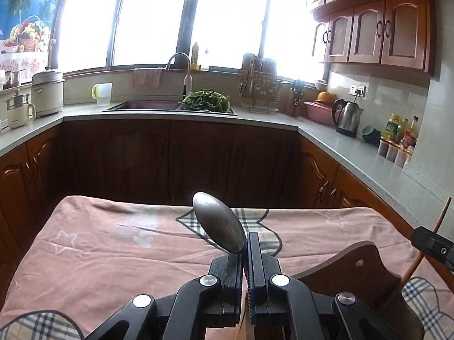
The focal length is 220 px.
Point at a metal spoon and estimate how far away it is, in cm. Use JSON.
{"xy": [218, 220], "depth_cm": 9.5}
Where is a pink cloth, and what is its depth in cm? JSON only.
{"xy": [98, 253], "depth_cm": 27.6}
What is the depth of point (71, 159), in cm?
102.2
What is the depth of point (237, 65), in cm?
161.5
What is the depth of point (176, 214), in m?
0.405
